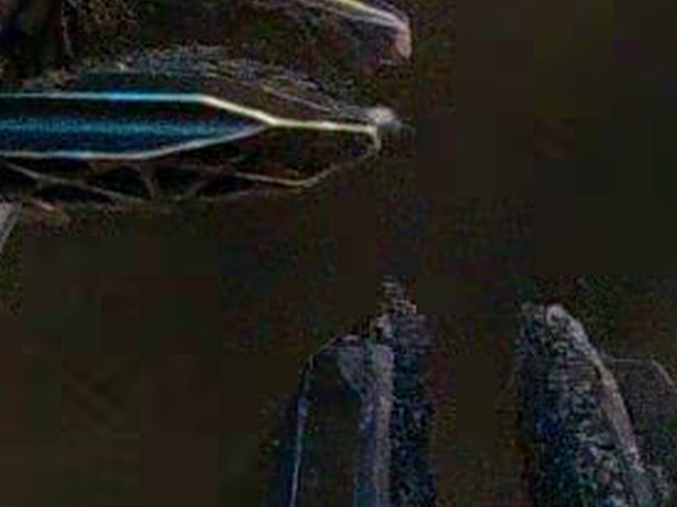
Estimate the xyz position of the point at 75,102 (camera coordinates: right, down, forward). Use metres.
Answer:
(-0.041, -0.024, 0.157)

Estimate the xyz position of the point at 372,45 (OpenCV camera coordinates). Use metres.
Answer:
(0.007, -0.039, 0.186)

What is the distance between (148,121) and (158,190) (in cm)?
1.2

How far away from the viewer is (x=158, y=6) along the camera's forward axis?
190 millimetres

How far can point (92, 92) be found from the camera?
0.516ft

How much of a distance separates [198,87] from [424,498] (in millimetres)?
91

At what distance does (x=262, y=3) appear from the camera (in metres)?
0.182

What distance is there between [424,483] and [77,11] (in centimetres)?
14.2

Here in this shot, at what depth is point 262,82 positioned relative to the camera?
6.13 inches

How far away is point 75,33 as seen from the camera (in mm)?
196

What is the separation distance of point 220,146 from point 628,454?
0.089m

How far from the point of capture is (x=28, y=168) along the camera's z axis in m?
0.161

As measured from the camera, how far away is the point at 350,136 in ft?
0.506

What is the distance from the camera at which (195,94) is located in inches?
6.03

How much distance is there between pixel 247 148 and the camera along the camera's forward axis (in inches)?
6.00

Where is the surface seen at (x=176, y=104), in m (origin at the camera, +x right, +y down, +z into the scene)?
(-0.025, -0.023, 0.153)
